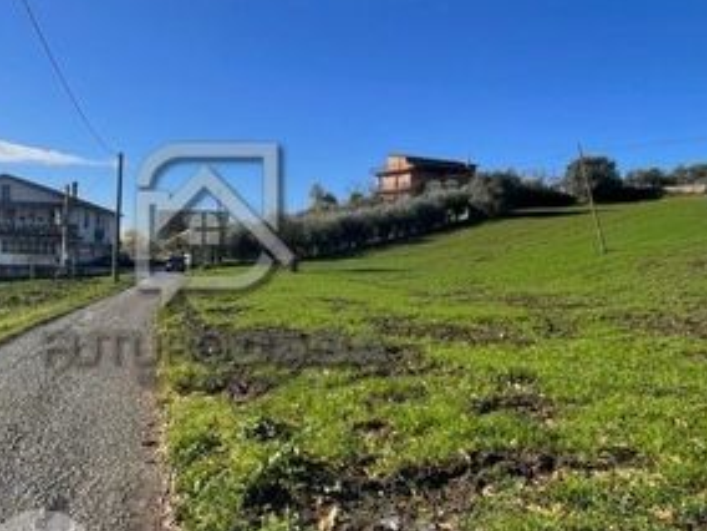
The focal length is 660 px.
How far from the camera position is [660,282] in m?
27.1

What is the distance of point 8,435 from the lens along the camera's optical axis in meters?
7.10

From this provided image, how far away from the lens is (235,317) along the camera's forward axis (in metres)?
19.4

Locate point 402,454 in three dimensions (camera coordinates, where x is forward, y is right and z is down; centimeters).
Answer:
(640, 39, 178)

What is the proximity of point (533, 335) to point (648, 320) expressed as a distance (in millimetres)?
4042

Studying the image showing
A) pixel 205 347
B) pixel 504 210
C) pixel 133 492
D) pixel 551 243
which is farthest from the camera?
pixel 504 210

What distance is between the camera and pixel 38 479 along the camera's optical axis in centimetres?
582

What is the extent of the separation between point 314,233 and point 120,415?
59121 mm

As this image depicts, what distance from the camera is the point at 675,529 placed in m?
4.87

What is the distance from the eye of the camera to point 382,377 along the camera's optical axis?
32.8 feet

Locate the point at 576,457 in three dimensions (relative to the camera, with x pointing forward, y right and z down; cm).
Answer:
(639, 188, 171)

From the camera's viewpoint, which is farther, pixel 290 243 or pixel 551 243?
pixel 290 243

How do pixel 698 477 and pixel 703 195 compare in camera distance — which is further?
pixel 703 195

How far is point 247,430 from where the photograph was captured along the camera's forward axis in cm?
696

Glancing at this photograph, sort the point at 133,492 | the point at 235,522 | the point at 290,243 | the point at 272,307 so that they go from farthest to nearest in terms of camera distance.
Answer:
the point at 290,243
the point at 272,307
the point at 133,492
the point at 235,522

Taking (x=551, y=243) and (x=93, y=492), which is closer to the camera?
(x=93, y=492)

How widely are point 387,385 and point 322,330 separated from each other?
264 inches

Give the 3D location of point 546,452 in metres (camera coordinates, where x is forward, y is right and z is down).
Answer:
(6.50, 1.66, 1.71)

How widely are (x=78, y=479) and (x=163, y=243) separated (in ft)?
189

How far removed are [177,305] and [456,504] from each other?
67.1ft

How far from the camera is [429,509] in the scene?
5.30m

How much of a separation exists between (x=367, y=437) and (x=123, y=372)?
6.11 m

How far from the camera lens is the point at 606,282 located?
28828 millimetres
